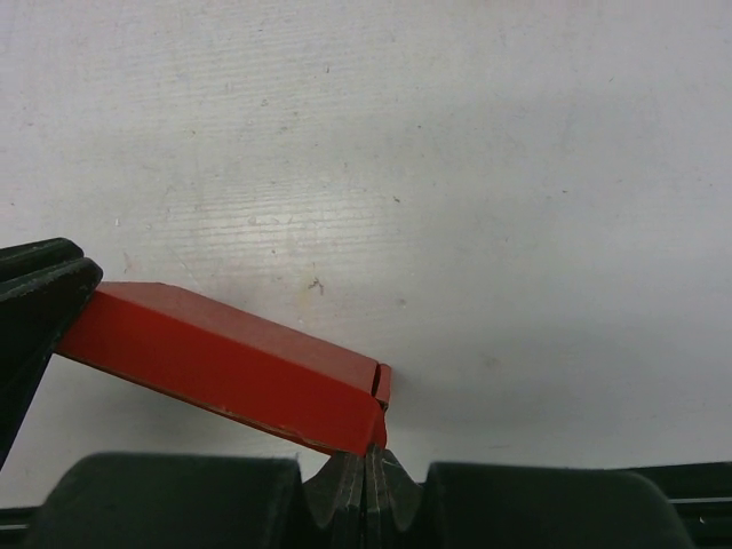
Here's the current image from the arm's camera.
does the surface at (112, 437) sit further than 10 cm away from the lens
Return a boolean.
true
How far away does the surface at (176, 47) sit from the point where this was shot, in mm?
234 mm
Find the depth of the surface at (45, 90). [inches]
9.3 in
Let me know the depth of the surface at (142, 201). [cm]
23.2 cm
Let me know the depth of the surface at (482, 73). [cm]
22.8 cm
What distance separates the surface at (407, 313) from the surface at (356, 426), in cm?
8.9 cm
